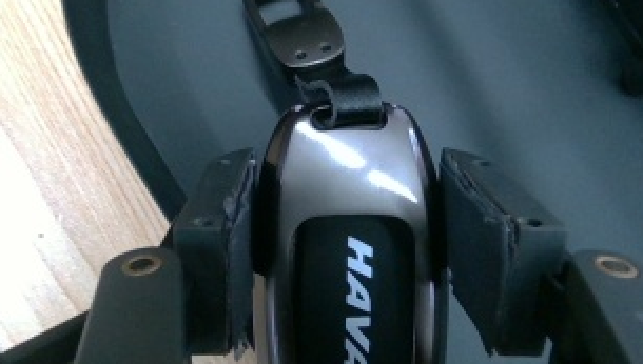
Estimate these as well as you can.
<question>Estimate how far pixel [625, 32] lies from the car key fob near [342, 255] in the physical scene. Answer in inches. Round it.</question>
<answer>5 inches</answer>
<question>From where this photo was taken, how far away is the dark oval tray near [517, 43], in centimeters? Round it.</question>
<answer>15 centimeters</answer>
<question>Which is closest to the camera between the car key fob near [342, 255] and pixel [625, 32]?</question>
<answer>the car key fob near [342, 255]</answer>
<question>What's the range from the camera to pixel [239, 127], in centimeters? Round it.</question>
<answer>14 centimeters</answer>
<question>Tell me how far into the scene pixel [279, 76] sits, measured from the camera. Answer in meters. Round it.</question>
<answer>0.14 meters</answer>
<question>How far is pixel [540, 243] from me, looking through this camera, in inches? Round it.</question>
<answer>3 inches</answer>
